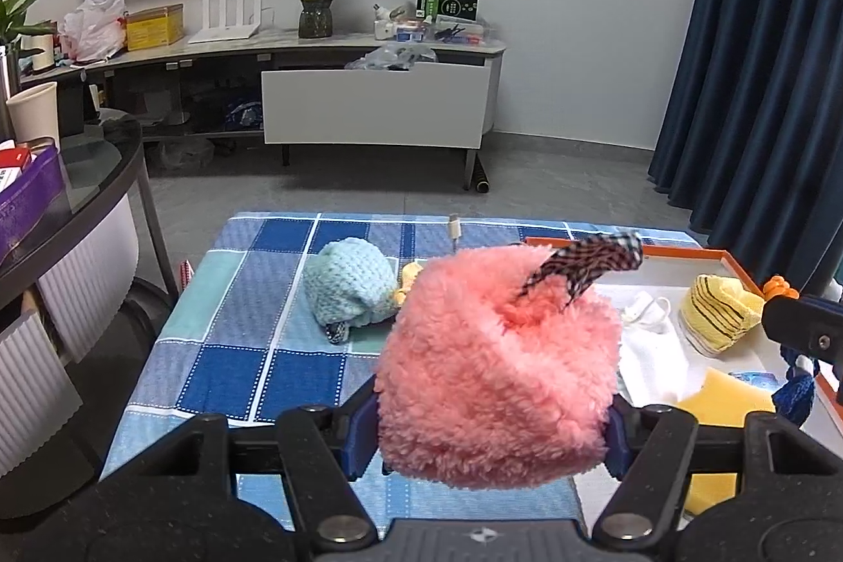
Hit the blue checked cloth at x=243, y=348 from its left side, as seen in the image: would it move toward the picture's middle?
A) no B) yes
B

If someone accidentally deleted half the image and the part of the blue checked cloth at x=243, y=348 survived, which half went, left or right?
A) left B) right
B

